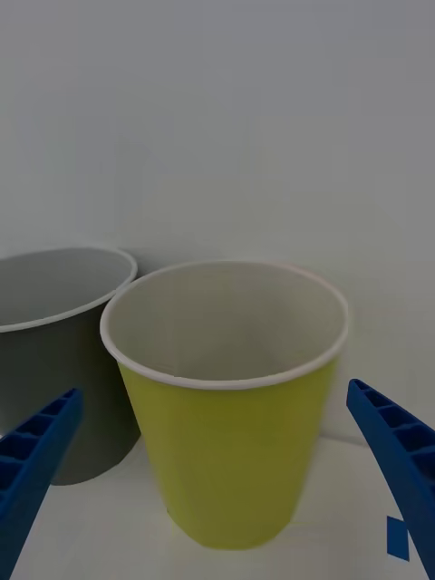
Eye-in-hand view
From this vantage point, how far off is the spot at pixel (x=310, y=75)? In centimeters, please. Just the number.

30.9

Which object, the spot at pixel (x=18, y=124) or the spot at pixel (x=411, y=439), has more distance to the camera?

spot at pixel (x=18, y=124)

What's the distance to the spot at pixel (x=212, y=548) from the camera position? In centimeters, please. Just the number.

34.0

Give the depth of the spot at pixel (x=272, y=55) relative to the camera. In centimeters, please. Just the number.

31.3

